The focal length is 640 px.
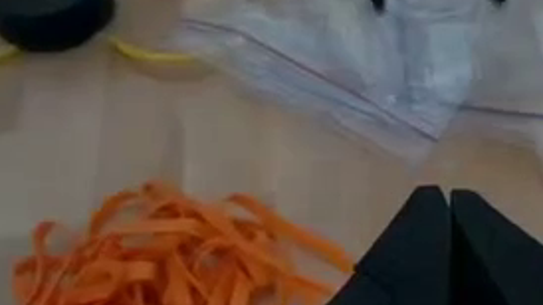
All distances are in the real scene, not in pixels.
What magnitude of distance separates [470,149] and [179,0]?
201 mm

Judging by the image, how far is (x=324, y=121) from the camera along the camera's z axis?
33.0 centimetres

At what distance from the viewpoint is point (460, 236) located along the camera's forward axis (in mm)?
81

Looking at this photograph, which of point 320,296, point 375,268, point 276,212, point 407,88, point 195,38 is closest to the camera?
point 375,268

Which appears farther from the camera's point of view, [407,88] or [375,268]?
[407,88]

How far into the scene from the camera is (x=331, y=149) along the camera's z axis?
31.8 cm

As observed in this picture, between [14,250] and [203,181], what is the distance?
3.38 inches

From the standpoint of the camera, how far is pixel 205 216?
0.287 metres

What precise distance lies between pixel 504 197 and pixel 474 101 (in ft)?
0.182

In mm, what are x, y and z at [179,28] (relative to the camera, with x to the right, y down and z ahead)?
(-52, -73, 385)

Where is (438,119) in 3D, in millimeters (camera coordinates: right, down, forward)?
(84, -16, 315)

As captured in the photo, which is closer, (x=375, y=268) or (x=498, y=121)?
(x=375, y=268)

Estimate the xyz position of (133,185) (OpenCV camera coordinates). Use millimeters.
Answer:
(-64, 15, 323)

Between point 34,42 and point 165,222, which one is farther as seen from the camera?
point 34,42

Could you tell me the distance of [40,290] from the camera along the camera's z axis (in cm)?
28.2

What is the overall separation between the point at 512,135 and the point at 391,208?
7.3cm

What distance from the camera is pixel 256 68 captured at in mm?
358

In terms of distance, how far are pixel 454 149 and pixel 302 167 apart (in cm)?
7.5

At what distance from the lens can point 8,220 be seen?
321 mm

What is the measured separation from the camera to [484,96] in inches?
12.59

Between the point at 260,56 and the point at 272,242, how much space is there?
0.399 ft

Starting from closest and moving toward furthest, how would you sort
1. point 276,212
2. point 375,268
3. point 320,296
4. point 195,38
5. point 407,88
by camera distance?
point 375,268 < point 320,296 < point 276,212 < point 407,88 < point 195,38

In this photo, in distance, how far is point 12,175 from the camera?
336mm
